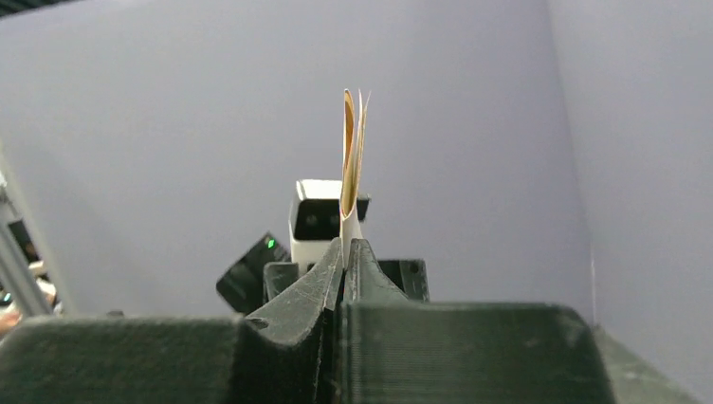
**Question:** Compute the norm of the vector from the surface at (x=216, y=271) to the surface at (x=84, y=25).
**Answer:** 48.2 centimeters

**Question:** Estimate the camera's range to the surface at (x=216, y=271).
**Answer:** 79.8 centimeters

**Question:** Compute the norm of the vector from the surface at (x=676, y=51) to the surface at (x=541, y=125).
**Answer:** 27.0 centimeters

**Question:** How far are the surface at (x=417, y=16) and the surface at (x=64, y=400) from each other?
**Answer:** 77.7 centimeters

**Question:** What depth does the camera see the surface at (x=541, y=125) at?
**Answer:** 78.3 centimeters

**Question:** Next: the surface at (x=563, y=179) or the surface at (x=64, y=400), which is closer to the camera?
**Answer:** the surface at (x=64, y=400)

